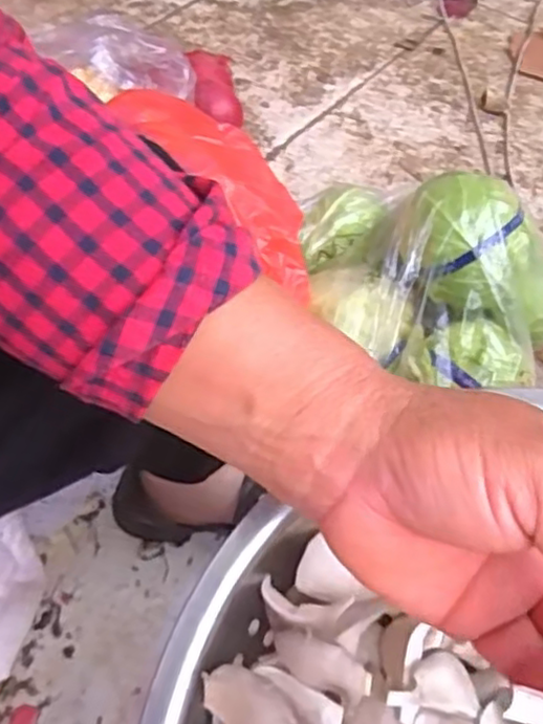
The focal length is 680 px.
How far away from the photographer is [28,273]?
0.24 metres

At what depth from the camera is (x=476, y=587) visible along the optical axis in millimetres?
249

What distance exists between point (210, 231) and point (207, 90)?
696mm

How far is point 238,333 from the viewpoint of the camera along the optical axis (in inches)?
9.45

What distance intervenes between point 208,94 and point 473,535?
77.8 cm

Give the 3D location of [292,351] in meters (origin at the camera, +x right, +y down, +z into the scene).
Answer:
(0.008, -0.005, 0.242)

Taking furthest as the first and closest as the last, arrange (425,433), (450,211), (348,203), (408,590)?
(348,203) > (450,211) > (408,590) > (425,433)

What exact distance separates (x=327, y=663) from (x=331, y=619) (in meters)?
0.02

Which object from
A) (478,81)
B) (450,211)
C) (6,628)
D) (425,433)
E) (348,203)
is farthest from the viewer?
(478,81)

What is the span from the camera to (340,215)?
2.506 ft

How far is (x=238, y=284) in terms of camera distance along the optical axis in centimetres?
24.7

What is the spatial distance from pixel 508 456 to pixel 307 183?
80.1 cm

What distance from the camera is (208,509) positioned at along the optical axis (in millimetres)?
654

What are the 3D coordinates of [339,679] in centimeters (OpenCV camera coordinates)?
(3.3, 14.3, 34.8)

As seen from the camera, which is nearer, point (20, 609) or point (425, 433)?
point (425, 433)

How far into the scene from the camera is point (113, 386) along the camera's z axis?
0.26 m

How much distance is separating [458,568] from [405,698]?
0.14 meters

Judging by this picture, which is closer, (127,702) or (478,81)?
(127,702)

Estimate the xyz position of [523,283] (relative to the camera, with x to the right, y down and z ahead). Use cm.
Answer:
(25.9, -8.3, 68.2)

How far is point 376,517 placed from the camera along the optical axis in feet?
0.76

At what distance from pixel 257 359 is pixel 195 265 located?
39 millimetres

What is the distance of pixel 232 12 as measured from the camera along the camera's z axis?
1.14m
